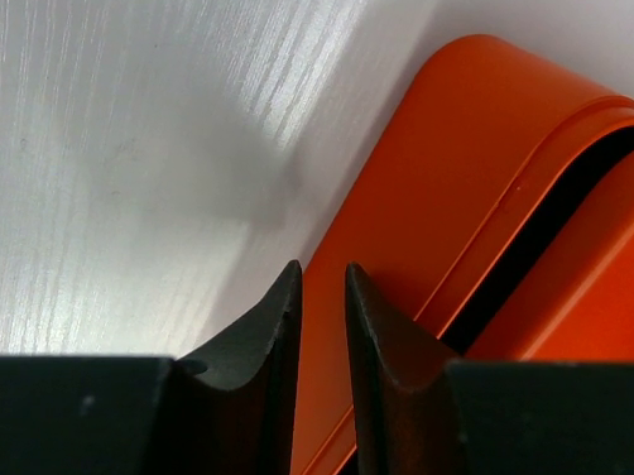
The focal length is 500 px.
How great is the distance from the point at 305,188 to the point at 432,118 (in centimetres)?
4.4

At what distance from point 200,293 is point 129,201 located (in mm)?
42

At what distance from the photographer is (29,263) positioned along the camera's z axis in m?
0.136

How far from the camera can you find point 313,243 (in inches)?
6.63

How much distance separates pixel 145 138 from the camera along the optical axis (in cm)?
12.7

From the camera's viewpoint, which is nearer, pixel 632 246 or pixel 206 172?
pixel 632 246

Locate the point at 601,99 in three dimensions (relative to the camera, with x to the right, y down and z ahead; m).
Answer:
(0.066, -0.032, 0.110)

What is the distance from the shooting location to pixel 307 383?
160 millimetres

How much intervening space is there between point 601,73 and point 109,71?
162mm

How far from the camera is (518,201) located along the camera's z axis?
0.111 metres

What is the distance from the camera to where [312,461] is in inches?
5.82

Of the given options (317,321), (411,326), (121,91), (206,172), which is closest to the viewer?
(411,326)

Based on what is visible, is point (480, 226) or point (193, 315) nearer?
point (480, 226)

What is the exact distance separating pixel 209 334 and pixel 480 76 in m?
0.121

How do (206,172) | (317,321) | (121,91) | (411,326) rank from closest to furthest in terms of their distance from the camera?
(411,326) → (121,91) → (206,172) → (317,321)

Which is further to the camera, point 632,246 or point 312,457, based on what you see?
point 312,457

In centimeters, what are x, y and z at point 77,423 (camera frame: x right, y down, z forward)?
(-1.5, 1.2, 3.3)

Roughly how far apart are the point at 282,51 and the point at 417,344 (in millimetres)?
82

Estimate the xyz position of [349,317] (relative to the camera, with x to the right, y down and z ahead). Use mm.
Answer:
(8, 21, 130)

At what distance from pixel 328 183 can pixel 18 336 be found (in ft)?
0.337

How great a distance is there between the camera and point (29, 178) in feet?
0.403

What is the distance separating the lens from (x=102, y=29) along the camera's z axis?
0.359ft

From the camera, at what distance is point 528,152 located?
11.0cm
